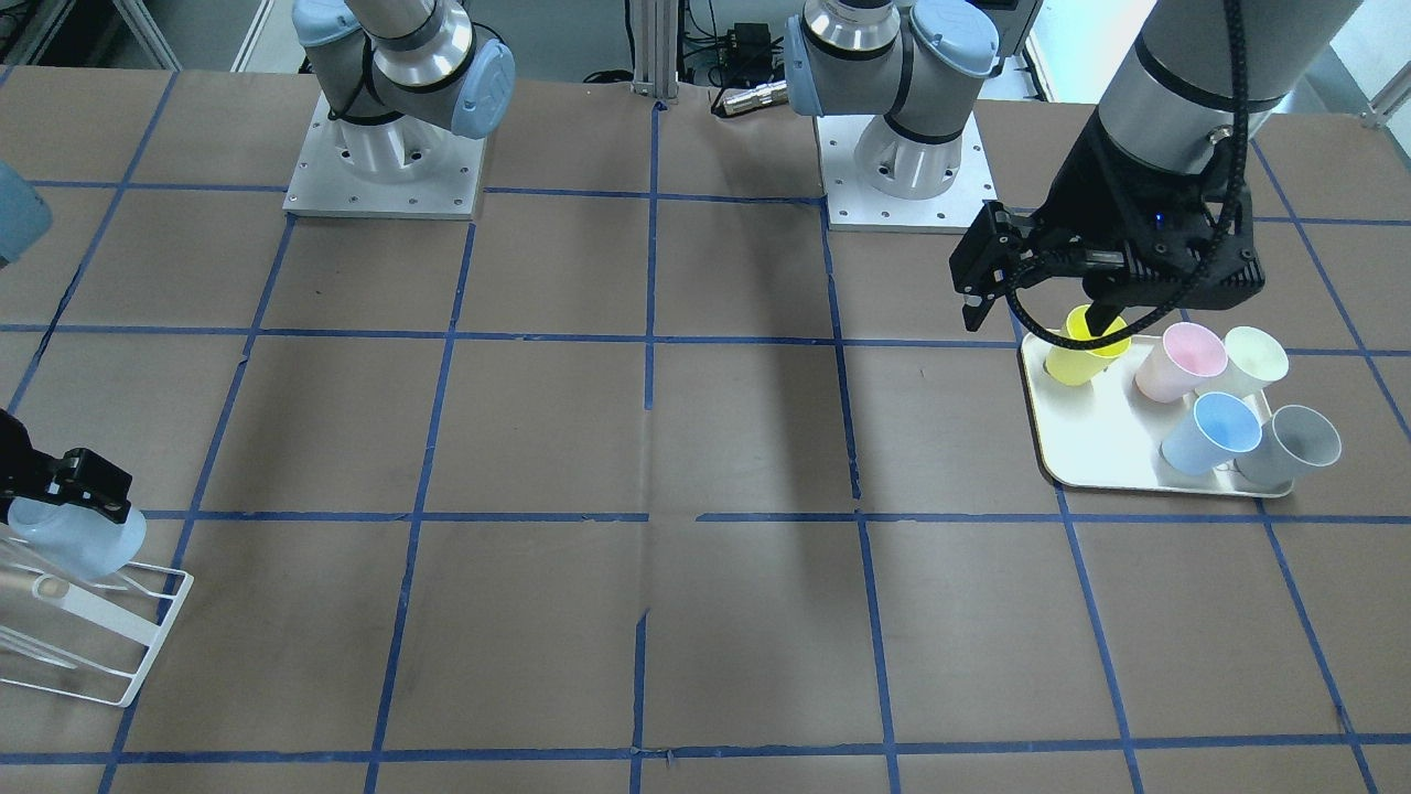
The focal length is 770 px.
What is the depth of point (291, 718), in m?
0.74
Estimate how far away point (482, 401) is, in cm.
91.3
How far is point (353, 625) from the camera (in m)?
0.78
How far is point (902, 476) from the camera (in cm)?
89.6
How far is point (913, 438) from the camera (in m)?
0.92
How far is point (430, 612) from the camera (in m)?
0.80
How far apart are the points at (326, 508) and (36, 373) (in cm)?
40.7
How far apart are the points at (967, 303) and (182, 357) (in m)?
0.90
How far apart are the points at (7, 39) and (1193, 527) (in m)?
3.19
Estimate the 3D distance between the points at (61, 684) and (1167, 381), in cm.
121.9
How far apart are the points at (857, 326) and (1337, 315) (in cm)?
66.2
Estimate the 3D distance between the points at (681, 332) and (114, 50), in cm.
244.8
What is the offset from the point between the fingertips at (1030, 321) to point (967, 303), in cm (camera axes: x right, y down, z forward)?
-5.4, -1.0, -2.5
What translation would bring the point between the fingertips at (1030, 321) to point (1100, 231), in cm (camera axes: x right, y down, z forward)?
-1.2, -3.8, -12.4
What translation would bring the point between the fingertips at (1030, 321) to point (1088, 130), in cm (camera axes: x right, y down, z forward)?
-2.4, -9.1, -13.4
